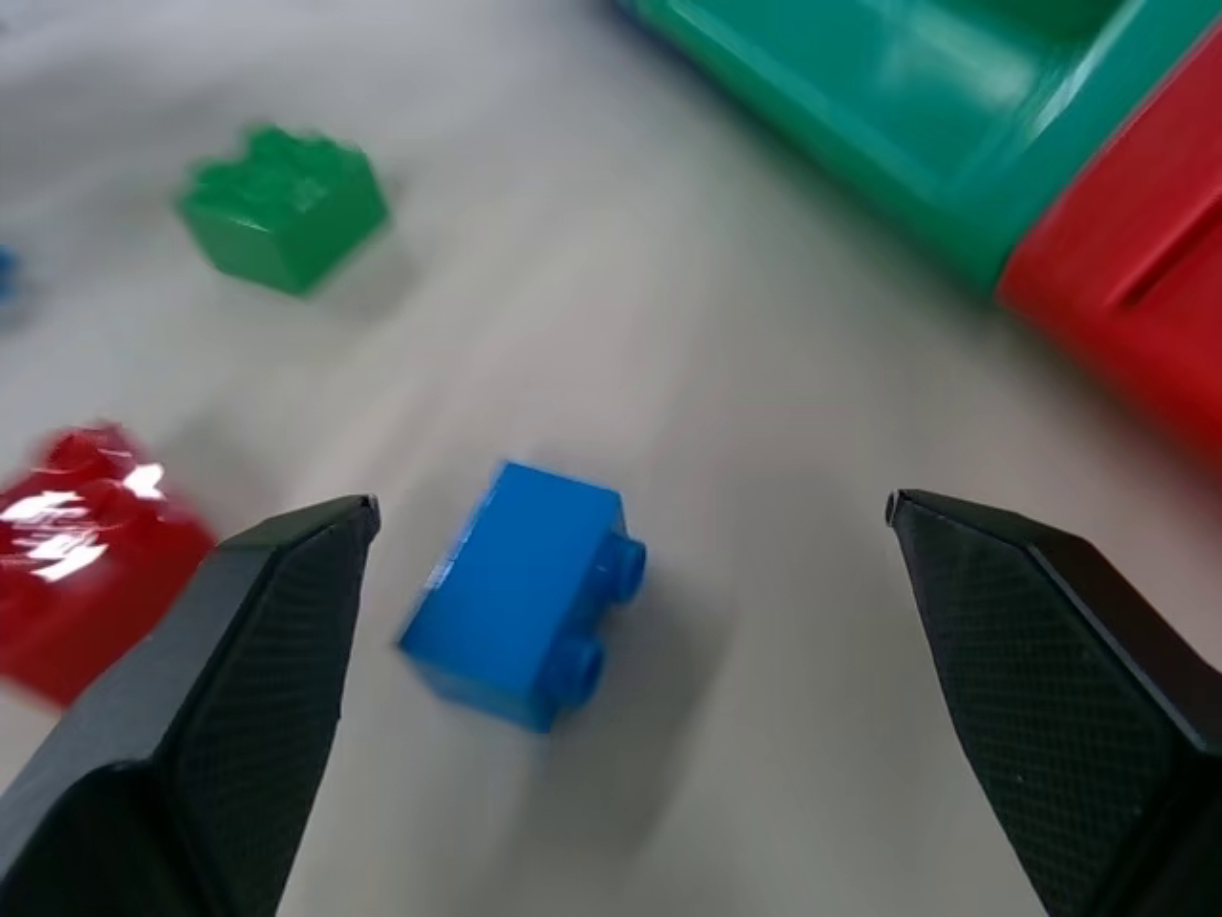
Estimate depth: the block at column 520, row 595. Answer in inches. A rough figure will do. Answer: 4
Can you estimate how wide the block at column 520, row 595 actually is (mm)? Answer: 25
